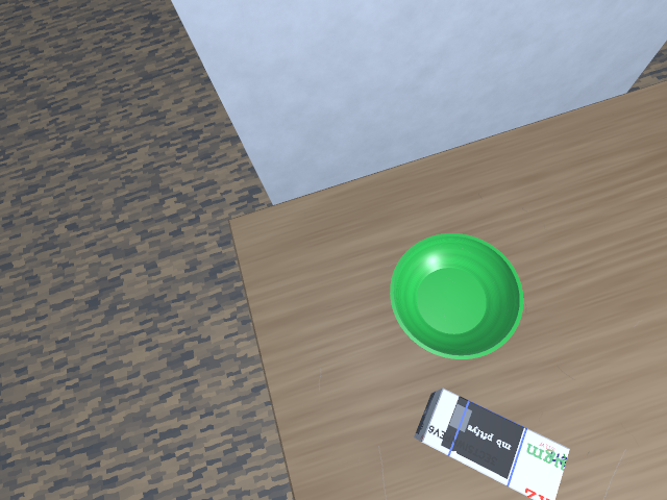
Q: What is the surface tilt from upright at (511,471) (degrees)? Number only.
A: 90
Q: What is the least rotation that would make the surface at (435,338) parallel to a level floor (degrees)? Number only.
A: 36
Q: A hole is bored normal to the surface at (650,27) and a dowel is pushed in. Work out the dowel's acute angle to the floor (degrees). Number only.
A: 0
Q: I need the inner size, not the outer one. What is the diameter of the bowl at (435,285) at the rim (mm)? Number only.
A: 103
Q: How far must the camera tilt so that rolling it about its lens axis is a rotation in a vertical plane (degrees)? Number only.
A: 68
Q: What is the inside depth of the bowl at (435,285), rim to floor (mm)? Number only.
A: 24
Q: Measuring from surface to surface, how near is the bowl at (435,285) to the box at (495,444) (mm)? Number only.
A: 27
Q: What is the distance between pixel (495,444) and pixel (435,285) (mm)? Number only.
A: 144
